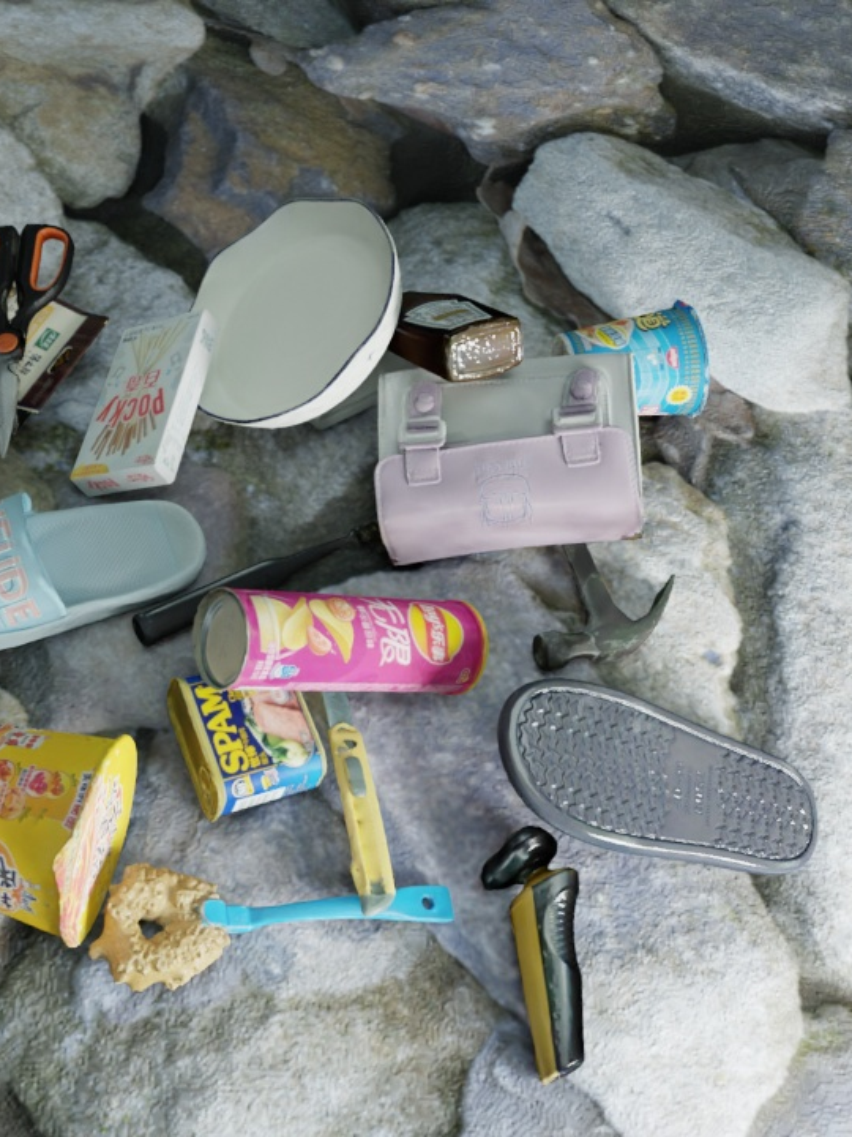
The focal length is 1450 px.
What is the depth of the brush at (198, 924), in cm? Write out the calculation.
Edges: (108, 896), (450, 922)
Real size across the line of sight ≈ 23.0 cm
Size in the image = √((450 - 108)² + (922 - 896)²) = 343 px
Depth = focal length · real size / size in the image = 1450 · 23.0 / 343 = 97.2 cm
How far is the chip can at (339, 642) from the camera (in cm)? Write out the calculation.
Edges: (192, 636), (487, 647)
Real size across the line of sight ≈ 20.6 cm
Size in the image = √((487 - 192)² + (647 - 636)²) = 295 px
Depth = focal length · real size / size in the image = 1450 · 20.6 / 295 = 101.3 cm
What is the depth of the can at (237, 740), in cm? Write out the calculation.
Edges: (187, 676), (231, 813)
Real size across the line of sight ≈ 10.2 cm
Size in the image = √((231 - 187)² + (813 - 676)²) = 144 px
Depth = focal length · real size / size in the image = 1450 · 10.2 / 144 = 102.7 cm
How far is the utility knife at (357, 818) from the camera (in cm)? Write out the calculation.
Edges: (334, 694), (381, 912)
Real size across the line of sight ≈ 15.9 cm
Size in the image = √((381 - 334)² + (912 - 694)²) = 223 px
Depth = focal length · real size / size in the image = 1450 · 15.9 / 223 = 103.4 cm
